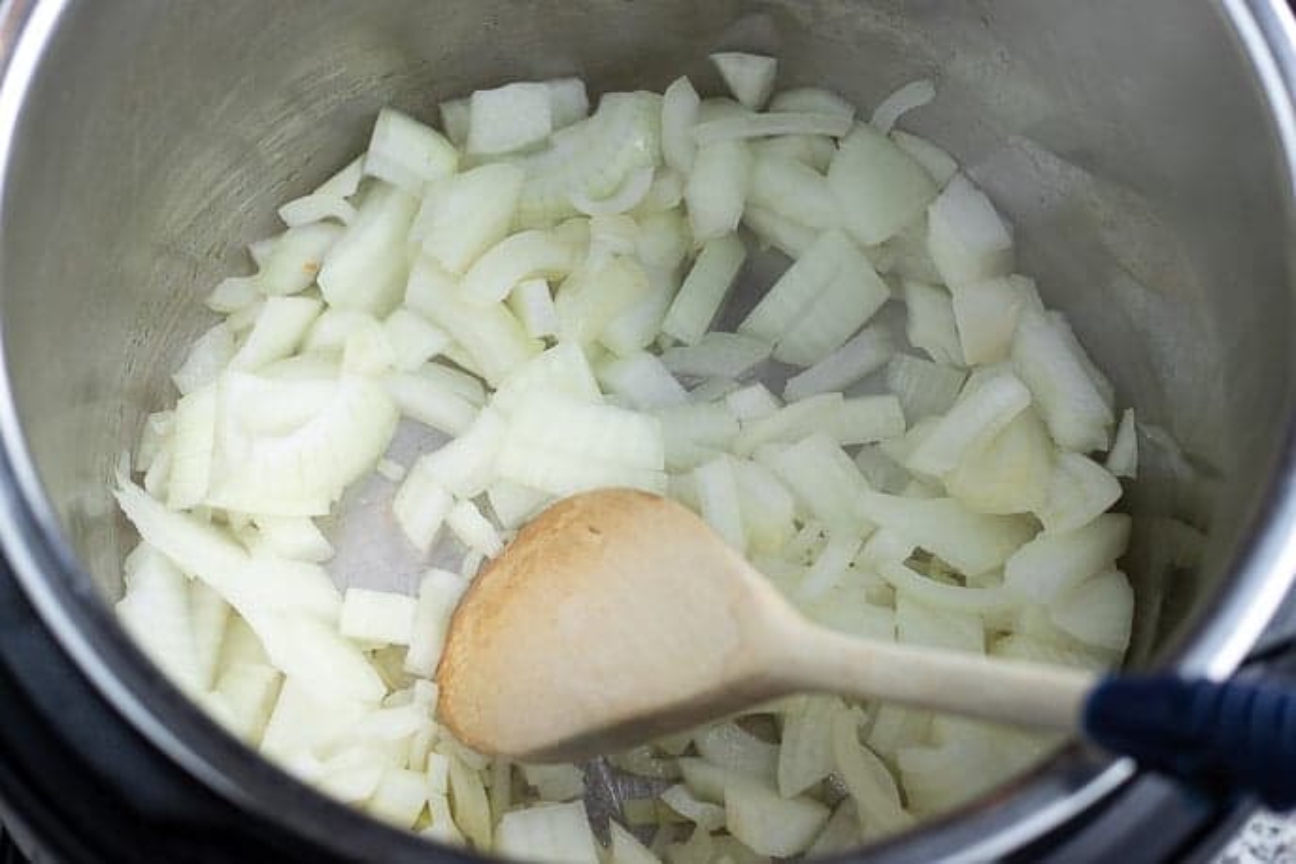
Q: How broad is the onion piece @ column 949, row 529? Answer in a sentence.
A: Width-wise, the onion piece @ column 949, row 529 comes in at 0.5 inches.
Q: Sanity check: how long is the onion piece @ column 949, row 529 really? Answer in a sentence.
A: The longest visible dimension of the onion piece @ column 949, row 529 is 1.3 inches.
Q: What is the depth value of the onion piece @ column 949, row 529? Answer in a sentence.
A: From the viewpoint of this photo, the onion piece @ column 949, row 529 is 18.1 inches away.
